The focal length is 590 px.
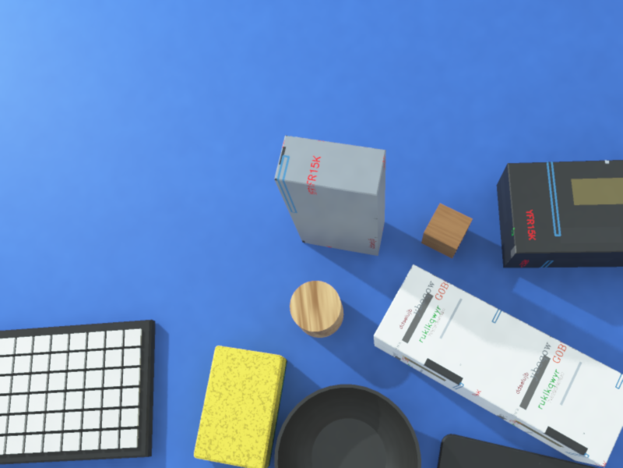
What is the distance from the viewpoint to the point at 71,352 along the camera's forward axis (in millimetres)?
589

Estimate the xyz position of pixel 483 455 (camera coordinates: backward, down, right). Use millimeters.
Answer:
(-527, 197, 154)

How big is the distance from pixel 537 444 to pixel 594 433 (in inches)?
3.16

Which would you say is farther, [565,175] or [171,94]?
[171,94]

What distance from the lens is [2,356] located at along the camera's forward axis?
0.599 meters

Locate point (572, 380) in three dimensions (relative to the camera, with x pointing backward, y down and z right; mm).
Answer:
(-475, 118, 211)

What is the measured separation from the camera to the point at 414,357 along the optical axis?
0.494 metres

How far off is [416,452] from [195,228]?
1.034ft

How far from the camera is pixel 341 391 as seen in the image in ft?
1.763

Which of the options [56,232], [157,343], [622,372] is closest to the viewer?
[622,372]

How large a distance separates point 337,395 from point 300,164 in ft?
0.727

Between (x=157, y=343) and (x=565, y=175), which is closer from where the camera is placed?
(x=565, y=175)

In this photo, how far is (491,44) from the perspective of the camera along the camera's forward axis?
657 millimetres

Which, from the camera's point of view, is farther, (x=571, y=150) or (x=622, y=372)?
(x=571, y=150)

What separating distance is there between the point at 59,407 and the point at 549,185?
0.512 metres

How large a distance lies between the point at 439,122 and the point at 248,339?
12.04 inches

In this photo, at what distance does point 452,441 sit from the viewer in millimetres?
534

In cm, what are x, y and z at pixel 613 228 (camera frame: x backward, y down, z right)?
(-52.5, -0.5, 26.9)

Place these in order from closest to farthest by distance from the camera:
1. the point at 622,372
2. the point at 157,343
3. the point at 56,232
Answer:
the point at 622,372, the point at 157,343, the point at 56,232

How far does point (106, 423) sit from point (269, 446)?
0.161 m

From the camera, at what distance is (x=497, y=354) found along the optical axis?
0.488 meters

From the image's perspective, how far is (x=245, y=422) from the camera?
53.7 centimetres

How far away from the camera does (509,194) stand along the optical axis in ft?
1.798
